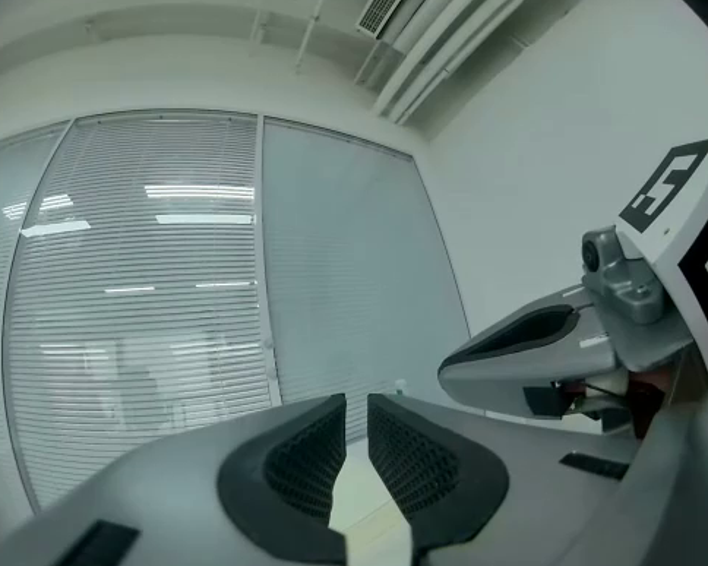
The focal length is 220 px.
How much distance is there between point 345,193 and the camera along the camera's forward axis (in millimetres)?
1185

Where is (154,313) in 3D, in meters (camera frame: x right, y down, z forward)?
(-0.690, 0.100, 0.607)

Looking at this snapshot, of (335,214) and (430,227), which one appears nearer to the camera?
(335,214)

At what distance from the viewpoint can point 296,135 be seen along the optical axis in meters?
1.163

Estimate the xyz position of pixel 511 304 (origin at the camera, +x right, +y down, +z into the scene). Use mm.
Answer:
(956, 127, 1169)

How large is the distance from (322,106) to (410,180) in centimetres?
85.7

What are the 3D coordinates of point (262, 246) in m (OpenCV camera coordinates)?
(-0.375, -0.152, 0.866)

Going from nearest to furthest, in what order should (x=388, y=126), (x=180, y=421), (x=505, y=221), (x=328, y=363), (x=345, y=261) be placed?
(x=180, y=421) < (x=328, y=363) < (x=345, y=261) < (x=505, y=221) < (x=388, y=126)

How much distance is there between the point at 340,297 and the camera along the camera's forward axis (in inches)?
38.06

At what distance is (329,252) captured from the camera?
1.016 meters

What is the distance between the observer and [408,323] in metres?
1.115

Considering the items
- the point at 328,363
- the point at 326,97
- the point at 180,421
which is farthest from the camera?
the point at 326,97

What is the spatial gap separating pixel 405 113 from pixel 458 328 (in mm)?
1898

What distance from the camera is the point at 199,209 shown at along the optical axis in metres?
0.793

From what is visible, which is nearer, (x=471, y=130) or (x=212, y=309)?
(x=212, y=309)

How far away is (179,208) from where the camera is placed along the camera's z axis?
752 mm

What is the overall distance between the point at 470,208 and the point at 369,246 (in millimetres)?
875

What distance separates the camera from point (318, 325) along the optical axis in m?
0.878

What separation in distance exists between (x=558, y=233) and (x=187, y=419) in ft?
6.193

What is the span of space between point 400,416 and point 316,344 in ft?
2.671

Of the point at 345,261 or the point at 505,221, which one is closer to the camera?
the point at 345,261

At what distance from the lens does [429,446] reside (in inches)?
2.23

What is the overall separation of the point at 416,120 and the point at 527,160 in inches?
49.90
